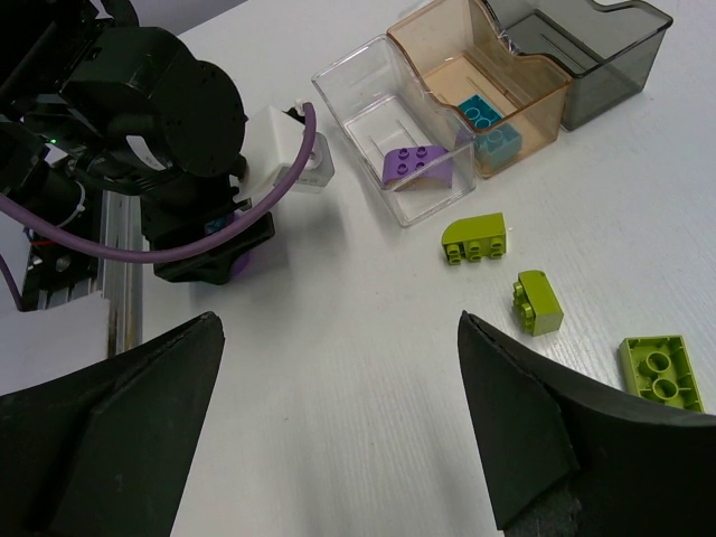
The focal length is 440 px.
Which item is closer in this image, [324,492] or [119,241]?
[324,492]

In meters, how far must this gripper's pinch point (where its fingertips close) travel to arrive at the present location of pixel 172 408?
0.059

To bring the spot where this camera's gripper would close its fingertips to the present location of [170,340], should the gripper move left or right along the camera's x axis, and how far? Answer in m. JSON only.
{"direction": "left", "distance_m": 0.043}

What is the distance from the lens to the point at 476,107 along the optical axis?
0.388m

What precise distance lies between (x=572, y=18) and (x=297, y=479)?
0.467m

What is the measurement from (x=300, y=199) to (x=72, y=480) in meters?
0.377

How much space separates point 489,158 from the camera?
1.159 ft

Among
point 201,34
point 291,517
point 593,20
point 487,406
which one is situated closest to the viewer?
point 487,406

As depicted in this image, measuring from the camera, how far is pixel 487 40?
40.2cm

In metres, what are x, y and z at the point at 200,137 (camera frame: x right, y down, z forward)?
(-0.082, -0.072, 0.227)

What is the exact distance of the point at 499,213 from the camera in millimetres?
328

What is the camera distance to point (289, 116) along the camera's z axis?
30.4 centimetres

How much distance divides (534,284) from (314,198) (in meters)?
0.227

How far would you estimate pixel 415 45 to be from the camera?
1.387 ft

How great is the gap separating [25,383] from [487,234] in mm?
466

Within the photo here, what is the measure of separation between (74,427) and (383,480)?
267mm

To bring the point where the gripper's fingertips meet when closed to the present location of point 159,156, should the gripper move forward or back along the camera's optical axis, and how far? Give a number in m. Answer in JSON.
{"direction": "forward", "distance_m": 0.075}

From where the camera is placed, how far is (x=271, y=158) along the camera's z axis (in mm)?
286

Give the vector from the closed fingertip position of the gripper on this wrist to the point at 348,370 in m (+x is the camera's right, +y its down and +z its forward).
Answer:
(-0.002, 0.058, 0.195)

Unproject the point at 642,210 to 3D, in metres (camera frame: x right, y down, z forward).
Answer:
(0.214, -0.049, 0.327)

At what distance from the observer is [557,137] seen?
1.230 ft

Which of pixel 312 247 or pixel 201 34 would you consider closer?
pixel 312 247

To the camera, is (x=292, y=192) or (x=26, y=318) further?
(x=26, y=318)

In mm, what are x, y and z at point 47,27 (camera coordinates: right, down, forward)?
(-149, -119, 208)

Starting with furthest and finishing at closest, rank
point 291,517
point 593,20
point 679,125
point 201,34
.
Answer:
point 201,34 → point 593,20 → point 679,125 → point 291,517

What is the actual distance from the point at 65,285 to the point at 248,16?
0.426 m

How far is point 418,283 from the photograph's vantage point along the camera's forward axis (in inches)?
14.06
